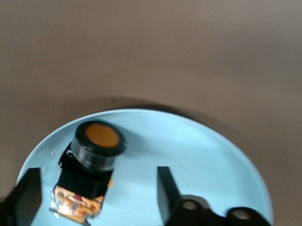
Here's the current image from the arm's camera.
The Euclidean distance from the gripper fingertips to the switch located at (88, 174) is 0.5 in.
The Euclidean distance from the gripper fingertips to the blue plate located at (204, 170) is 3.1 in.
